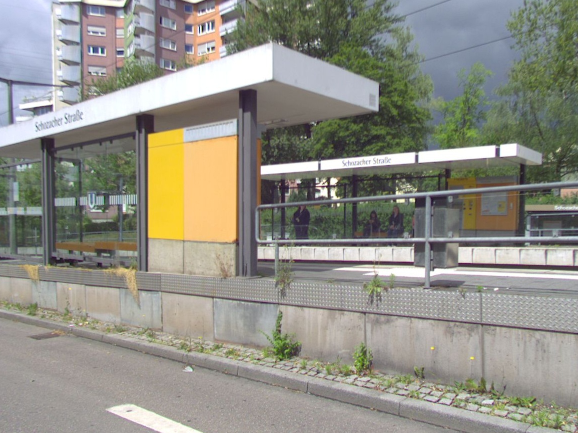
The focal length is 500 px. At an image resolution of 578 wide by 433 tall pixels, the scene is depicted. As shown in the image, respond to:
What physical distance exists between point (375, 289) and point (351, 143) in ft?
102

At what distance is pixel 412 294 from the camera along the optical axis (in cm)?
465

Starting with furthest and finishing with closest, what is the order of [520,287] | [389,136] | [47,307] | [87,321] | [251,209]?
[389,136]
[47,307]
[87,321]
[251,209]
[520,287]

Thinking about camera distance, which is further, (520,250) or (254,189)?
(520,250)

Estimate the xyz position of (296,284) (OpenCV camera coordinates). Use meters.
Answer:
(0.08, 0.75, 5.63)

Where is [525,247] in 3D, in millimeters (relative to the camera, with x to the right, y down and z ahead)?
(5950, 769, 12554)

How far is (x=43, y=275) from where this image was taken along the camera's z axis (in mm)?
10058

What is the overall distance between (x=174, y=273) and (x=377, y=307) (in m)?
3.44

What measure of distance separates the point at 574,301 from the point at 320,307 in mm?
2461

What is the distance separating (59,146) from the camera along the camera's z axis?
11215mm

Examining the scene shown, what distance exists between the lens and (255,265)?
631 centimetres

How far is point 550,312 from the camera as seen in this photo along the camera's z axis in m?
3.87

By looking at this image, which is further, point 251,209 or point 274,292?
point 251,209

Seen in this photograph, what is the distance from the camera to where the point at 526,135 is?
3398cm

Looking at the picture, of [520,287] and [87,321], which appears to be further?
[87,321]

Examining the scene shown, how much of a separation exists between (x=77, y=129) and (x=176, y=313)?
13.6 feet

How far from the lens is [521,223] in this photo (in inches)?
573

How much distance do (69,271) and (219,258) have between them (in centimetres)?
438

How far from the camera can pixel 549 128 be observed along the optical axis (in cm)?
3587

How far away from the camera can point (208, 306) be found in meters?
6.59

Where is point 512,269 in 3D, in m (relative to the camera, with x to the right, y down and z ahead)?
(2.74, 0.63, 6.08)

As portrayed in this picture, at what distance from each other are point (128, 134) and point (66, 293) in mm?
3185

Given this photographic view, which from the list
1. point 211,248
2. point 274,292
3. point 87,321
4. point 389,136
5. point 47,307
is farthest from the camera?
point 389,136
